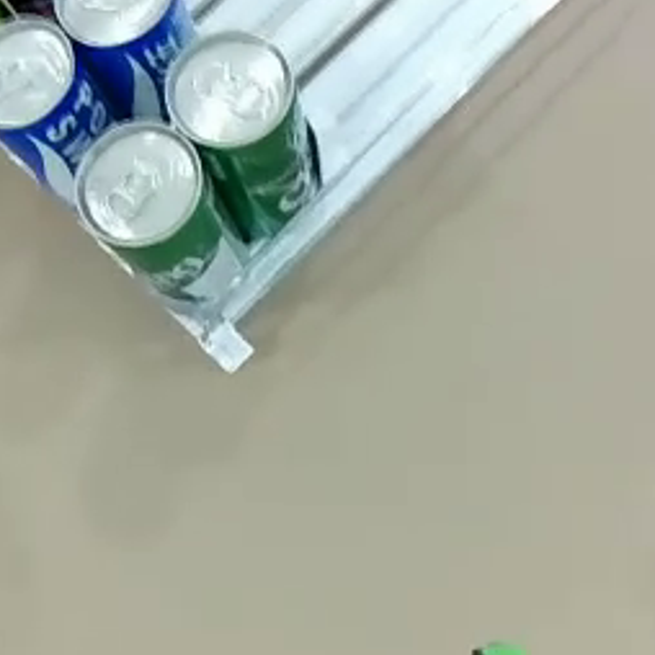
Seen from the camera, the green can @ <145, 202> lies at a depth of 357 mm.
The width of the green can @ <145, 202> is 48 mm.
